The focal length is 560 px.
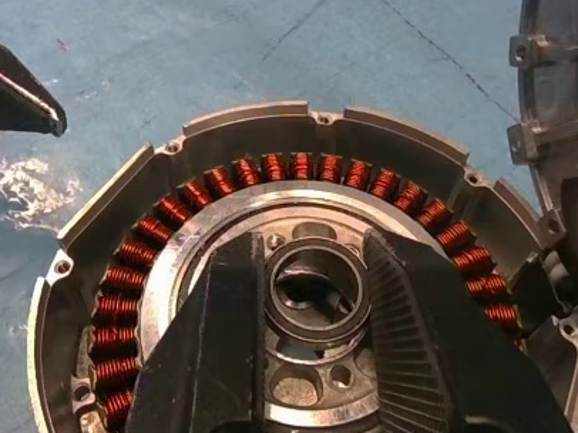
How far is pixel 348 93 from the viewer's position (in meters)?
0.178

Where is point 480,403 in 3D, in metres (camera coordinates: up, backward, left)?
(-0.020, -0.063, -0.021)

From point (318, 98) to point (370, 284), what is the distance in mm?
93

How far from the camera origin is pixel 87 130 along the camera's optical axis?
16.5cm

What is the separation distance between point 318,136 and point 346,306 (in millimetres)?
37

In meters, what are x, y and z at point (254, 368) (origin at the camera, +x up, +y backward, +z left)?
(-0.017, -0.065, 0.004)

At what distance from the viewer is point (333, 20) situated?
0.659ft

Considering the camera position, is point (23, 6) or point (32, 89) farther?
point (23, 6)

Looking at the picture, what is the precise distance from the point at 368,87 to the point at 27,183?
10.7cm

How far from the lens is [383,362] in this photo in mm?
87

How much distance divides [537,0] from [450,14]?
0.375 feet

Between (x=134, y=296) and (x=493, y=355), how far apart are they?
0.065 metres

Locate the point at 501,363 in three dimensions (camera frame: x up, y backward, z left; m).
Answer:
(-0.017, -0.069, -0.025)

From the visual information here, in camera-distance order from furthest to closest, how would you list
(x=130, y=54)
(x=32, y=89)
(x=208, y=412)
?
(x=130, y=54) > (x=32, y=89) > (x=208, y=412)

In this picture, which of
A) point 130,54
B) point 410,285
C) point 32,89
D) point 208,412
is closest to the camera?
point 208,412

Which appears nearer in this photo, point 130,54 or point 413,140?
point 413,140

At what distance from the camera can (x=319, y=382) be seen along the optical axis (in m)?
0.096

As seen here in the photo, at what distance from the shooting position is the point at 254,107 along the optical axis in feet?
0.375

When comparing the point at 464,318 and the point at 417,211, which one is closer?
the point at 464,318

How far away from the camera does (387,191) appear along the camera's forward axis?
0.387 feet

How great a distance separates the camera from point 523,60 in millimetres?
101

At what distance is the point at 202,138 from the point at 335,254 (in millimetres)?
36

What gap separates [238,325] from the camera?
71mm
